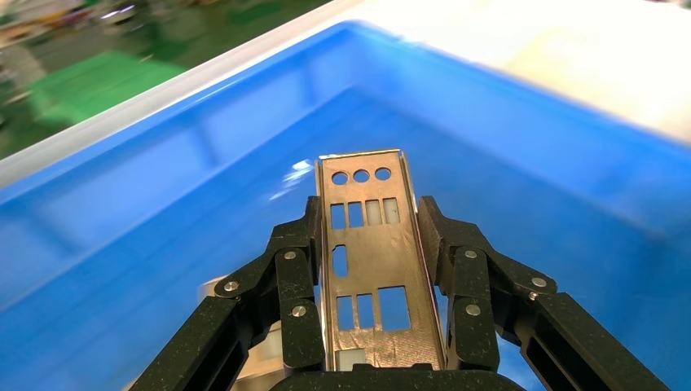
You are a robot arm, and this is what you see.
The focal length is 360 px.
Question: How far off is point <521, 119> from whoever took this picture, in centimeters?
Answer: Roughly 30.0 cm

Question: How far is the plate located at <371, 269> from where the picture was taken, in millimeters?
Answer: Roughly 150 mm

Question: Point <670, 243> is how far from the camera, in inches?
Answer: Roughly 10.2 in

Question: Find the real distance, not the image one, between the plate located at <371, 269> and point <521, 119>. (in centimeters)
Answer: Roughly 22.6 cm

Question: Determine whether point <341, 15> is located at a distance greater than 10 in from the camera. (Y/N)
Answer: Y

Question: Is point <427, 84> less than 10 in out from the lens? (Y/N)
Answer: N

